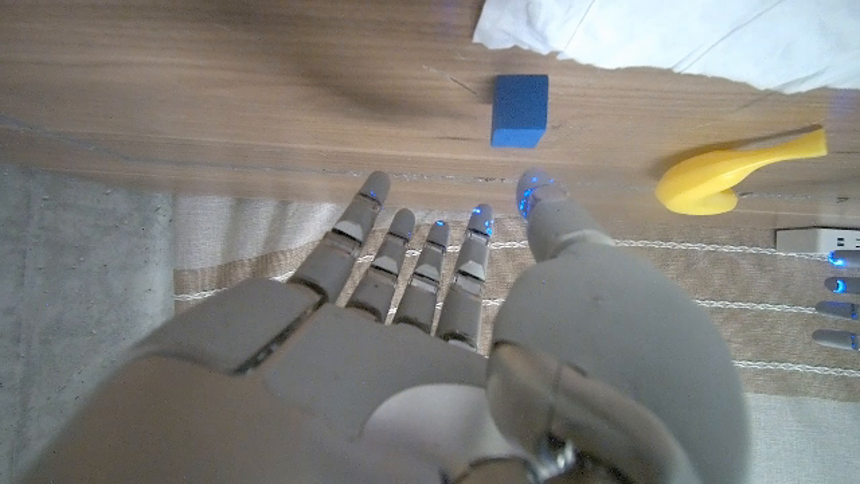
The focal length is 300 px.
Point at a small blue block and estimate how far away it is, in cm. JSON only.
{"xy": [520, 100], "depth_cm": 14.7}
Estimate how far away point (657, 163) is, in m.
0.263
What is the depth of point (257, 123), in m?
0.227
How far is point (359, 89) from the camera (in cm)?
17.2
